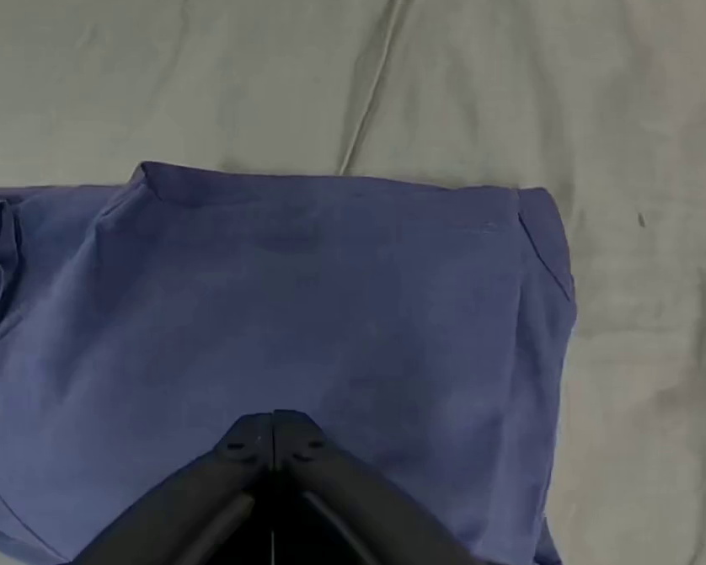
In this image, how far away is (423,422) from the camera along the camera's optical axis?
153 mm

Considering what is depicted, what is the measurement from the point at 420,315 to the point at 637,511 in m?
0.114

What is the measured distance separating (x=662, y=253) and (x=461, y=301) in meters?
0.100

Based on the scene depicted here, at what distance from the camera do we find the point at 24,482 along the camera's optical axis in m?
0.154

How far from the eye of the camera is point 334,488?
0.078m

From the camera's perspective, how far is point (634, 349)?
168 millimetres

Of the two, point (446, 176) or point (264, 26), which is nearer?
point (446, 176)

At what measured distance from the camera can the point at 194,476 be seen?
0.257ft

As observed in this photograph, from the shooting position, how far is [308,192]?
183mm

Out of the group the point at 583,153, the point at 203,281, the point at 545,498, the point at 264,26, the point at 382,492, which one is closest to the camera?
the point at 382,492

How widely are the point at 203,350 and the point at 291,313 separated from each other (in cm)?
3.4

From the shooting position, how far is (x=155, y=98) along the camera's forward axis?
0.743 ft

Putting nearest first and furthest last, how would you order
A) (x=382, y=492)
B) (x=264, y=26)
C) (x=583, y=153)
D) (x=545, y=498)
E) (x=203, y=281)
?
(x=382, y=492), (x=545, y=498), (x=203, y=281), (x=583, y=153), (x=264, y=26)

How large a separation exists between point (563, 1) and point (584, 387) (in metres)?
0.208

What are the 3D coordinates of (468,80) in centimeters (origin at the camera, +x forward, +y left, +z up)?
(21.2, -5.8, 9.4)

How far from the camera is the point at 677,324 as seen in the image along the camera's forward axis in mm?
170

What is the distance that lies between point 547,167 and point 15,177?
0.276 m

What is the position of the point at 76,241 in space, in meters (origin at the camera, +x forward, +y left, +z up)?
(0.190, 0.124, 0.016)

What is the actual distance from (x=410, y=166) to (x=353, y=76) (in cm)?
5.9

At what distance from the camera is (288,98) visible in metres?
0.217

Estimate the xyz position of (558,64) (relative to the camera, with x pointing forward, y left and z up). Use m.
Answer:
(0.213, -0.108, 0.105)

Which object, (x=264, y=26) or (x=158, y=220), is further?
(x=264, y=26)
